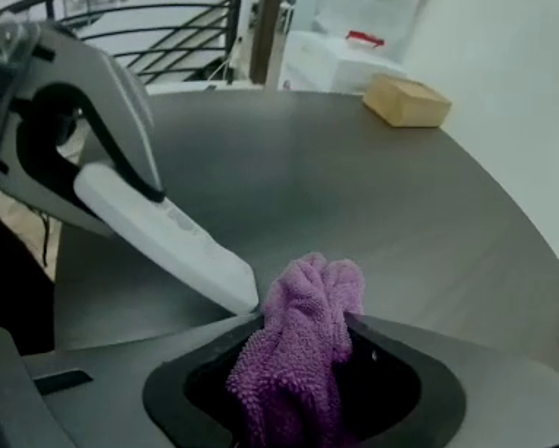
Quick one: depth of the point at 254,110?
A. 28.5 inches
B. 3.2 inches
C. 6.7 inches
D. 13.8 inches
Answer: D
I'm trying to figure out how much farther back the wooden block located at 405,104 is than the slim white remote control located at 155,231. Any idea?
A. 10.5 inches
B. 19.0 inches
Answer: A
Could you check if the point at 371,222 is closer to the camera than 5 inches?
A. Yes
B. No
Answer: B
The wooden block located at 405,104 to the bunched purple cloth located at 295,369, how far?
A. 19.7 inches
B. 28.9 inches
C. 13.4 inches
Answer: A
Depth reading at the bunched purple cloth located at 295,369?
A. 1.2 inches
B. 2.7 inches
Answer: B
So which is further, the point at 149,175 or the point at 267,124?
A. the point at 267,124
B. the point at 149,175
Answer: A
